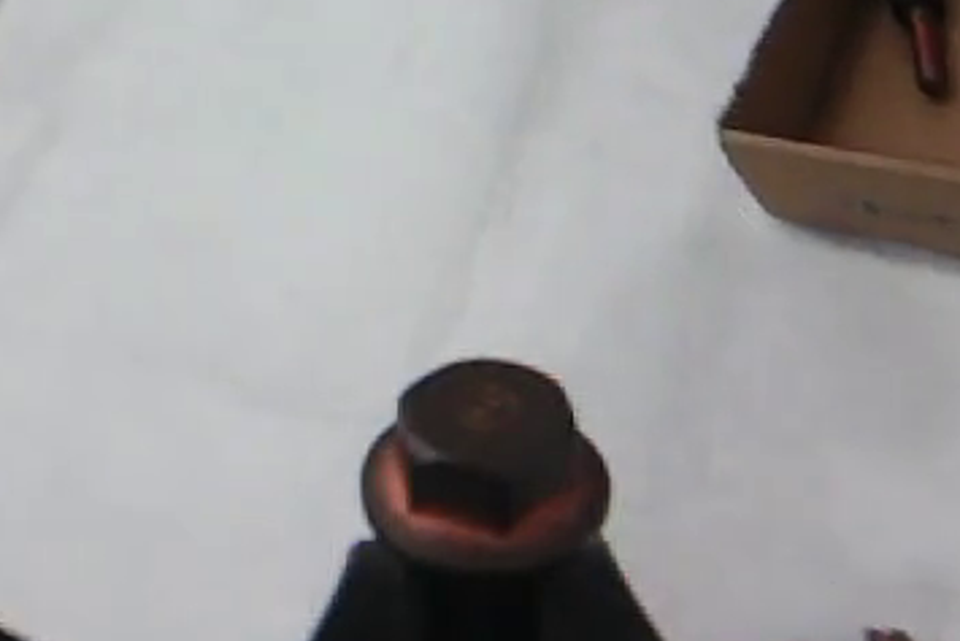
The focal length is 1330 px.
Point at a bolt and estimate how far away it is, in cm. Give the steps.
Position in the image: (485, 428)
Edges: (397, 419), (573, 465)
Apparent span = sqrt((573 - 397)^2 + (465 - 419)^2) = 182 px
Physical span ≈ 1.3 cm
Distance = focal length * physical span / apparent span = 1330 * 1.3 / 182 = 9.5 cm
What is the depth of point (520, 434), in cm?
9.6
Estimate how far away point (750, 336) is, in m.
0.42
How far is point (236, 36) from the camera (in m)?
0.62
